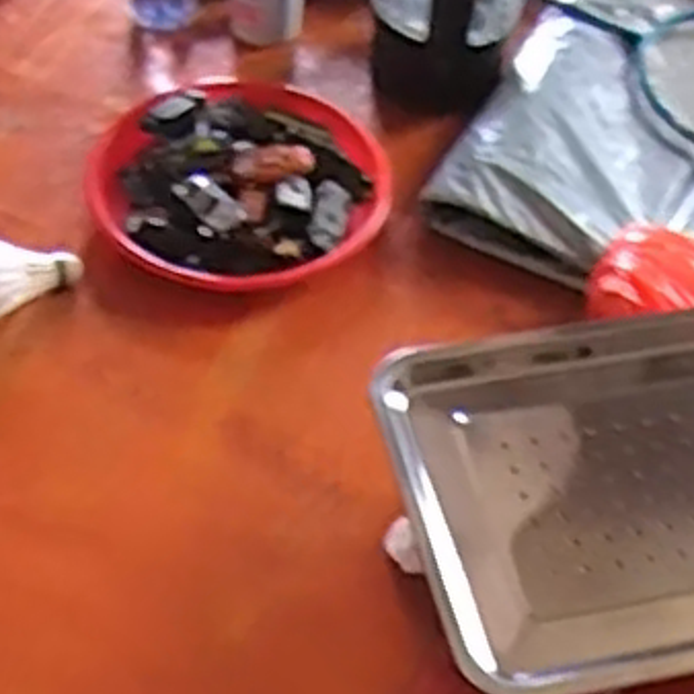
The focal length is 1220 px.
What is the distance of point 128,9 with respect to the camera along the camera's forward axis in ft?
3.95

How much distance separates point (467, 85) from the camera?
114.1 centimetres

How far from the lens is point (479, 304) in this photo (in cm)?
101.6

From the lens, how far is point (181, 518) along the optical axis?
868mm

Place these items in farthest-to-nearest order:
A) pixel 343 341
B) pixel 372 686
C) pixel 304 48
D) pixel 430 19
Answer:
pixel 304 48 → pixel 430 19 → pixel 343 341 → pixel 372 686

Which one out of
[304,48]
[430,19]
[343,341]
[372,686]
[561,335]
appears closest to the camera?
[372,686]

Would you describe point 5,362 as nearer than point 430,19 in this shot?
Yes

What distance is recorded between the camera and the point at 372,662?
0.80 meters

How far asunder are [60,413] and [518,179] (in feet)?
1.41

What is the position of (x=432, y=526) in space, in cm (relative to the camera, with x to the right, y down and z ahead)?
(5.3, 11.2, 75.7)

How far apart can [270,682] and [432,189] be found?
0.46 meters

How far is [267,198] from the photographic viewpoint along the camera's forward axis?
1.04m

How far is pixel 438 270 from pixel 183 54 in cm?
37.7

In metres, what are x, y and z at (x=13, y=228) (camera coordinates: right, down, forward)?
(-0.283, -0.100, 1.035)

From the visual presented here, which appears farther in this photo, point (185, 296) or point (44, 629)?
point (185, 296)

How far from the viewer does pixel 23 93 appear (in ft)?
3.78

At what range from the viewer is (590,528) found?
0.77 m

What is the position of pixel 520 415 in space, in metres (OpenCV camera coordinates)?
(0.118, 0.047, 0.835)

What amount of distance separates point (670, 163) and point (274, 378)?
43.1 cm

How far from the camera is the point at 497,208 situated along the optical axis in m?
1.03

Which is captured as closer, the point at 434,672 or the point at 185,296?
the point at 434,672

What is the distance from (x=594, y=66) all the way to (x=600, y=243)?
9.23 inches

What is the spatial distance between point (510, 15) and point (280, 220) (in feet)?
0.99
